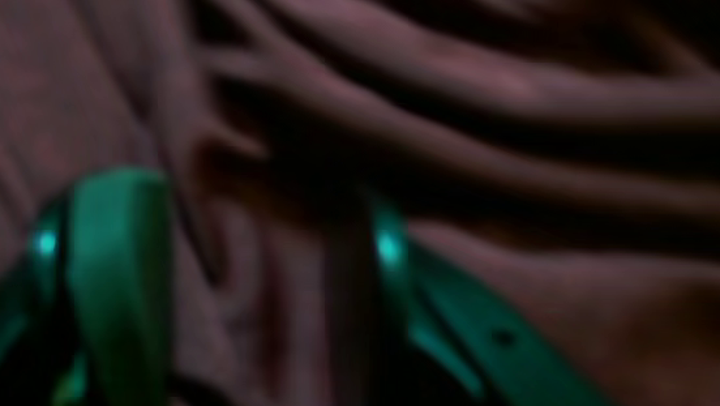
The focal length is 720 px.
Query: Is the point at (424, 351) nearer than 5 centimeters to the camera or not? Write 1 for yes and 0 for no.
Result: 0
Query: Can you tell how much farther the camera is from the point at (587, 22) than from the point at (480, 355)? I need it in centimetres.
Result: 6.1 centimeters
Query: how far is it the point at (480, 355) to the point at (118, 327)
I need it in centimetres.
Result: 4.3 centimeters
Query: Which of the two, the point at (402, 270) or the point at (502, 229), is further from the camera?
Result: The point at (502, 229)
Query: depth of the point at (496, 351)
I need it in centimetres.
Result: 7.8 centimeters
